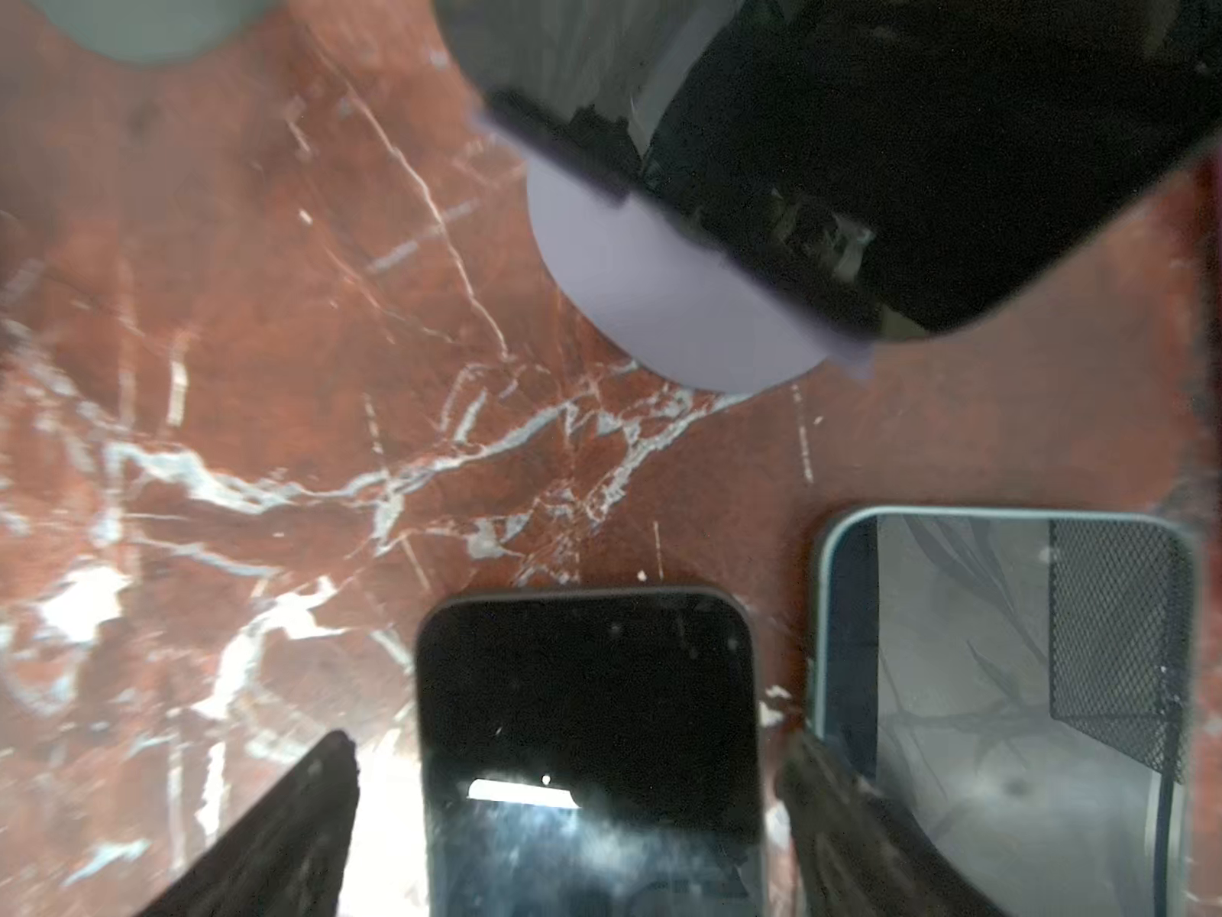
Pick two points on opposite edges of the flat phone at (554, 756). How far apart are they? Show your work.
True size: about 7.1 cm
Opposite edges: (420, 761), (759, 749)
Size in the image = sqrt((759 - 420)^2 + (761 - 749)^2) = 339 px
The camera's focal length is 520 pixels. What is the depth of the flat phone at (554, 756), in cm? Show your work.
Distance from the camera = focal length * true size / size in the image = 520 * 7.1 / 339 = 10.9 cm
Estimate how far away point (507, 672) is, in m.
0.109
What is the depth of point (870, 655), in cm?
10.5
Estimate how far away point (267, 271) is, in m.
0.119
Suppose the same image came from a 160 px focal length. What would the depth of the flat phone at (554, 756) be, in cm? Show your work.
Distance from the camera = focal length * true size / size in the image = 160 * 7.1 / 339 = 3.4 cm
